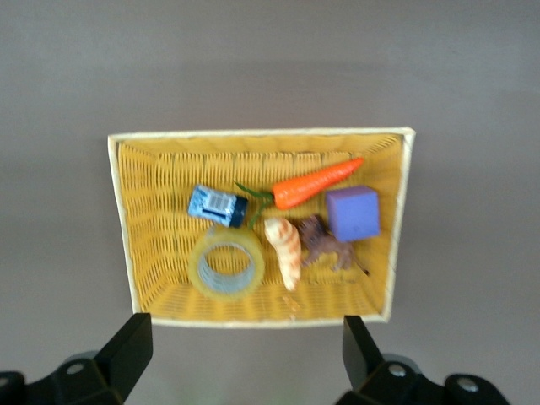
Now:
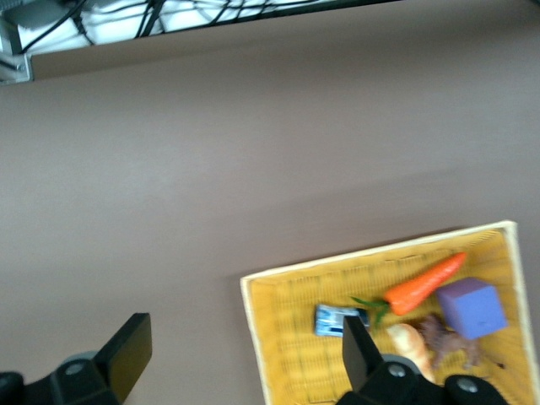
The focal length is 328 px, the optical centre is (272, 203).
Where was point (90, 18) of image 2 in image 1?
out of view
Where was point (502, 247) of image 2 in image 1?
[396, 157]
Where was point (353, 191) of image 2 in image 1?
[262, 66]
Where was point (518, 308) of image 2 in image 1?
[394, 219]
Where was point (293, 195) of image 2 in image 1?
[191, 56]
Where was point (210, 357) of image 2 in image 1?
[78, 224]
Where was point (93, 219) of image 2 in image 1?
out of view
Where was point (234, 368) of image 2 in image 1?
[104, 238]
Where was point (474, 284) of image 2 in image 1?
[361, 190]
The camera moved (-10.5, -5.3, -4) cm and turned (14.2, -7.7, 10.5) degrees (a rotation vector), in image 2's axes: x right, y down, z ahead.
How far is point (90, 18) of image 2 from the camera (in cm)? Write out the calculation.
Same point in image 1: out of view, so can't triangulate
Depth by eye ~ 53.7 cm
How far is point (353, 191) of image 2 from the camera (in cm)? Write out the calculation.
Same point in image 1: (262, 66)
Lens distortion: small
With the camera's turn undone = (262, 66) rotated by (-14.2, 7.7, -10.5) degrees = (289, 154)
Parallax in x = 289 - 353 = -64 px
Pixels from centre = 289 - 272 = 17 px
Depth = (focal length * move right - pixels from centre * move ahead) / parallax = (328 * (-10.5) - 17 * (-4)) / (-64) = (-3444 - (-68)) / (-64) = -3376 / (-64) = 52.8 cm
